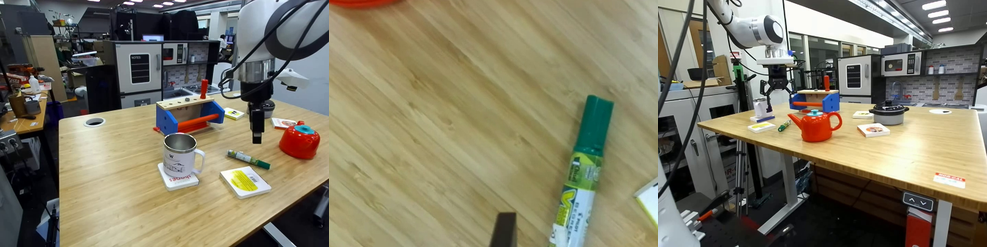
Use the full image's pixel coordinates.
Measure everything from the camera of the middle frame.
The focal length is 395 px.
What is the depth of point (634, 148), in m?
0.260
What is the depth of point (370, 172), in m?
0.256
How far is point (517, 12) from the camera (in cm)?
24.8
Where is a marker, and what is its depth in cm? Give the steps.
Position in the image: (581, 191)
Edges: (562, 190), (593, 198)
Apparent size = sqrt((593 - 562)**2 + (198 - 190)**2) = 32 px
True size ~ 2.0 cm
Depth = focal length * true size / apparent size = 395 * 2.0 / 32 = 24.7 cm
